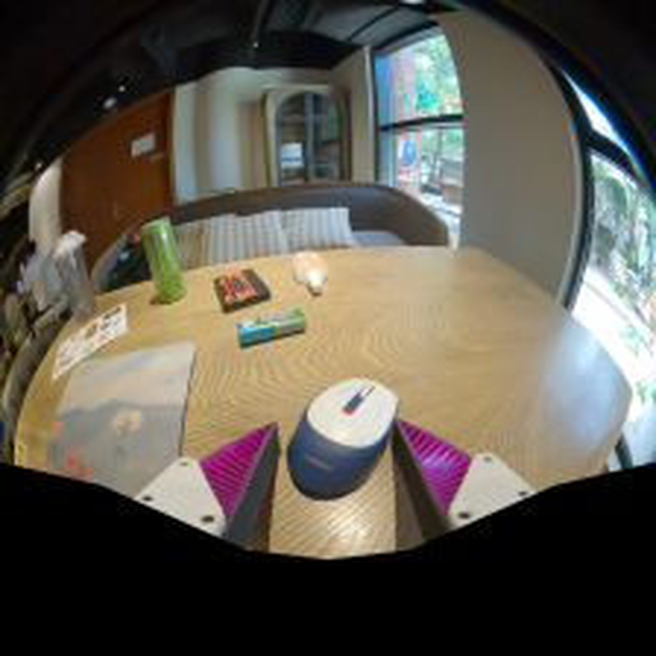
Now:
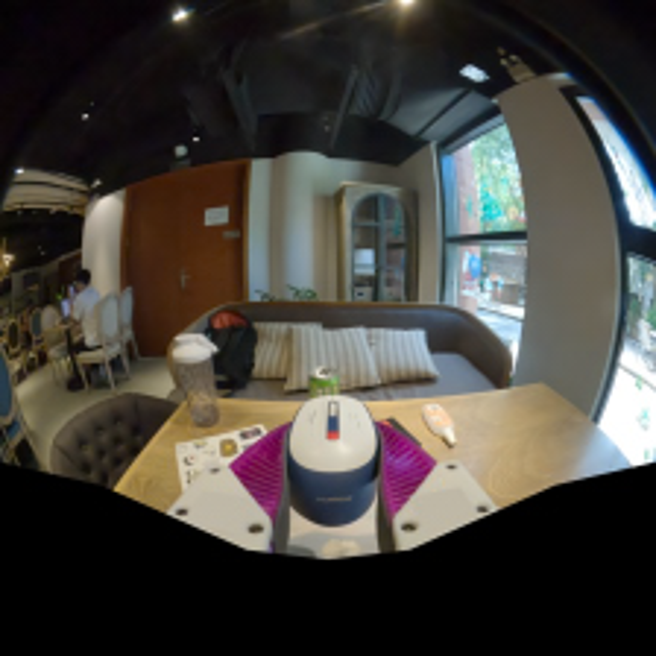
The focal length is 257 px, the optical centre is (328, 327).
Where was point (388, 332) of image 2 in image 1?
[304, 212]
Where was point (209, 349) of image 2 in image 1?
[76, 241]
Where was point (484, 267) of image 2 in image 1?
[420, 152]
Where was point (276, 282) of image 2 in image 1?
[204, 190]
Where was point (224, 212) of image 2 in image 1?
[149, 139]
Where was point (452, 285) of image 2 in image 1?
[387, 171]
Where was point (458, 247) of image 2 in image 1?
[392, 135]
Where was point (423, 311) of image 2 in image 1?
[344, 190]
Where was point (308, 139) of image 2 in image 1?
[230, 57]
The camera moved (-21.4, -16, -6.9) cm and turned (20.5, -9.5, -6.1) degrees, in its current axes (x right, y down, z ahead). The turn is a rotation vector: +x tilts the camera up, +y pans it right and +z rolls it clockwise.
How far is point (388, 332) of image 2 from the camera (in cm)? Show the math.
In image 1: (304, 212)
Lens distortion: too large to triangulate
Estimated depth ≈ 148.5 cm
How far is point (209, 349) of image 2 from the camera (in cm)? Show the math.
In image 1: (76, 241)
Lens distortion: too large to triangulate
Estimated depth ≈ 51.4 cm
